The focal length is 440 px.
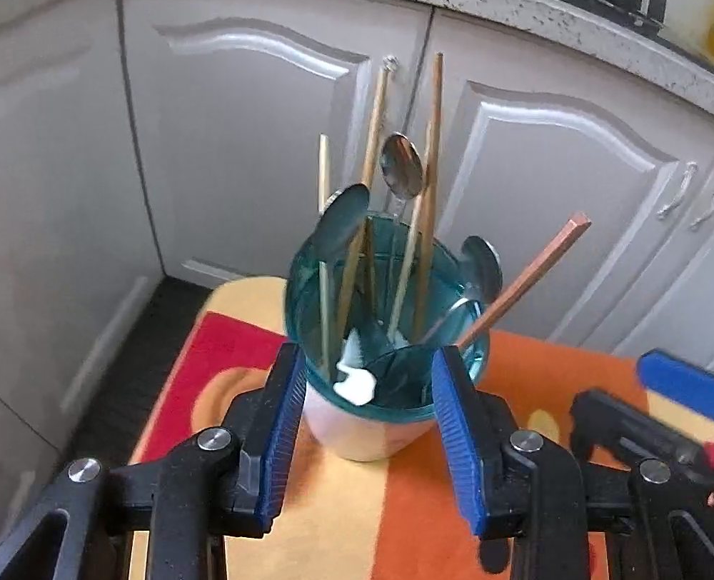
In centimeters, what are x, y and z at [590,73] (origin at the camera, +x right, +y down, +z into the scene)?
(28.1, -25.6, 42.9)

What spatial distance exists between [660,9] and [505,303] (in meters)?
0.76

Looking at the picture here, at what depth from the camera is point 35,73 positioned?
1.263 ft

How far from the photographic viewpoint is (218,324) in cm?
37.1

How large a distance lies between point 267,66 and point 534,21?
1.129ft

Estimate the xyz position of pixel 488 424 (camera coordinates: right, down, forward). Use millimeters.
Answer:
(27, 28, 85)

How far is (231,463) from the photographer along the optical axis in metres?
0.08

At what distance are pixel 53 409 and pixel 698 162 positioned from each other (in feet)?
3.57

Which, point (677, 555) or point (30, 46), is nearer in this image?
point (677, 555)

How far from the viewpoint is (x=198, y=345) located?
354 mm

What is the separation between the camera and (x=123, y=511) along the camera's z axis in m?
0.07

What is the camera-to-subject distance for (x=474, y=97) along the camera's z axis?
49.9 centimetres

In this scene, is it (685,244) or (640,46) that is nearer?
(640,46)

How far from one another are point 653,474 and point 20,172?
2.070 ft

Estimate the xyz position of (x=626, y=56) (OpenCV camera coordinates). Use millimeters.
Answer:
(308, -260, 381)

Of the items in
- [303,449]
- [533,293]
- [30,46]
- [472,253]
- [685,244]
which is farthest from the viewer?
[533,293]

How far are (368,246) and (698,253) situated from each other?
0.64 metres

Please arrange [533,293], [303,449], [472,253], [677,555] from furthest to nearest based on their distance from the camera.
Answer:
[533,293]
[303,449]
[472,253]
[677,555]

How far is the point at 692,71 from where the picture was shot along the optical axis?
362mm

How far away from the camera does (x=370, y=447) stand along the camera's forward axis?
26.8cm

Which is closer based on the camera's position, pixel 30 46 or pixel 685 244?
pixel 30 46

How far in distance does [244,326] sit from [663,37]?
0.67 meters

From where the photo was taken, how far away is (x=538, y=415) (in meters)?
0.35
